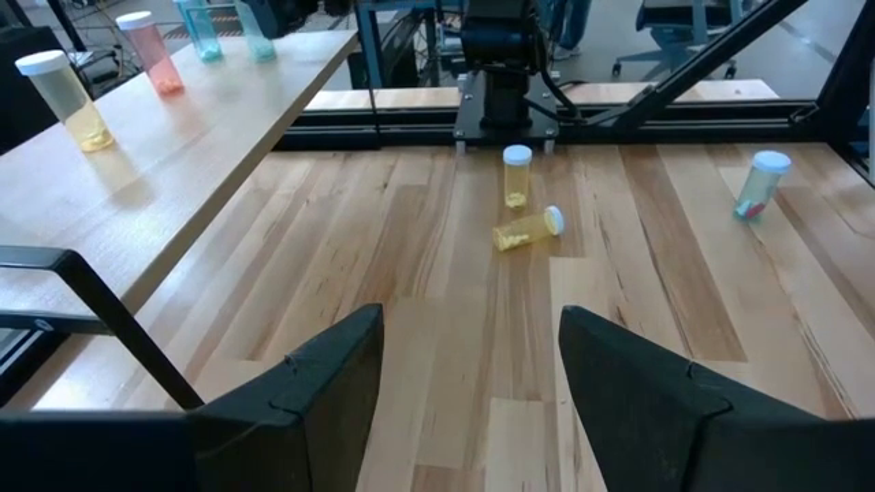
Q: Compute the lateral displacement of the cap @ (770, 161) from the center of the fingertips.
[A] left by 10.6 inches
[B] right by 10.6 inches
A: [B] right by 10.6 inches
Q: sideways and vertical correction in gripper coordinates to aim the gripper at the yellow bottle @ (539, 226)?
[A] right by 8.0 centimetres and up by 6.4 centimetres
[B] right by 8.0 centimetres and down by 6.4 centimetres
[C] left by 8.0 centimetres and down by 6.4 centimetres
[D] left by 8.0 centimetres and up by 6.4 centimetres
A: [B] right by 8.0 centimetres and down by 6.4 centimetres
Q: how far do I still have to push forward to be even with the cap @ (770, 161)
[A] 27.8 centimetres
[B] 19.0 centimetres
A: [A] 27.8 centimetres
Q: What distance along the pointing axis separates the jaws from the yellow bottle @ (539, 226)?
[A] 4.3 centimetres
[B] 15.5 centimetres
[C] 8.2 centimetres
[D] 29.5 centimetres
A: [D] 29.5 centimetres
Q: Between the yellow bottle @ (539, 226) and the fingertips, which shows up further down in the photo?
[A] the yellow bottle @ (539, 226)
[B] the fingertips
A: [B] the fingertips
